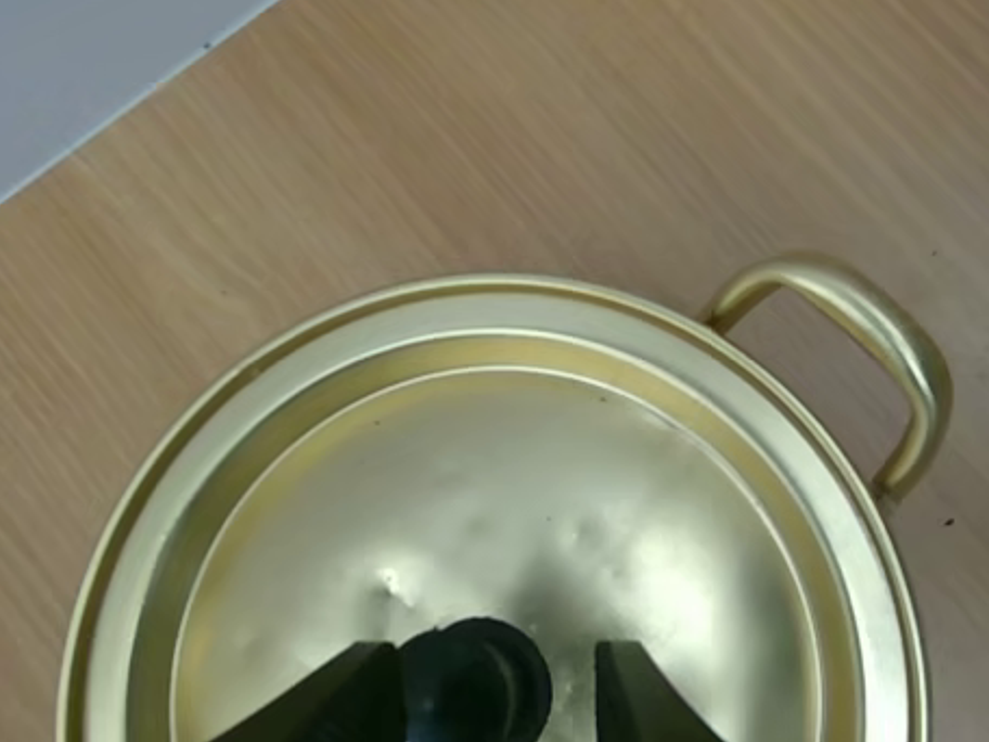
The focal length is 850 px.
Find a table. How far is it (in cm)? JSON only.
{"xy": [638, 120], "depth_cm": 26.6}
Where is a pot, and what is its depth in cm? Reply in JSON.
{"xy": [866, 593], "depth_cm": 16.4}
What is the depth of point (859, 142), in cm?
25.9
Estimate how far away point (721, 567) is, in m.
0.171
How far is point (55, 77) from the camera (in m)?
0.284
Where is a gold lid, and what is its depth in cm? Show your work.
Pixel: (532, 487)
Edge pixels: (73, 618), (914, 611)
Size in pixels = sqrt((914 - 73)^2 + (618 - 611)^2) = 841 px
Actual size ≈ 16.8 cm
Depth = focal length * actual size / size in pixels = 850 * 16.8 / 841 = 17.0 cm
